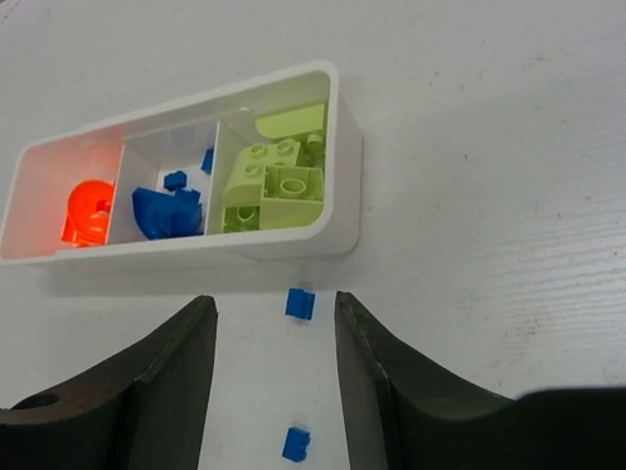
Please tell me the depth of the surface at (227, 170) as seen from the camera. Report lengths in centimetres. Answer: Around 31.3 cm
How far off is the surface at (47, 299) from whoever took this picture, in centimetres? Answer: Around 40.9 cm
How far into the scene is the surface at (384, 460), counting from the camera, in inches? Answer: Around 2.5 in
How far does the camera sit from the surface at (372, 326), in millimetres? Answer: Around 112 mm
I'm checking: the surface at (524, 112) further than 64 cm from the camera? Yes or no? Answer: No
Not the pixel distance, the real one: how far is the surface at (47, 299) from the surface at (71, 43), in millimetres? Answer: Around 274 mm
